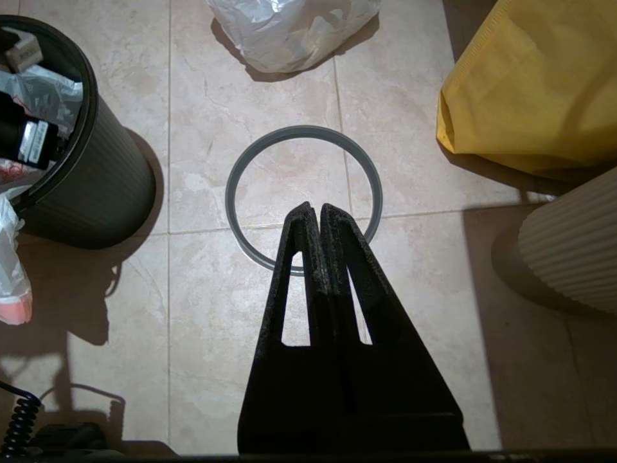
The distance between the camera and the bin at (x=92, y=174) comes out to forty-nine centimetres.
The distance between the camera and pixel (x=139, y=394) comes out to sixty-one centimetres.
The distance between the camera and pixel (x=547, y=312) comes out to sixty-five centimetres.
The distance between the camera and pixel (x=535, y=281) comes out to fifty-nine centimetres.
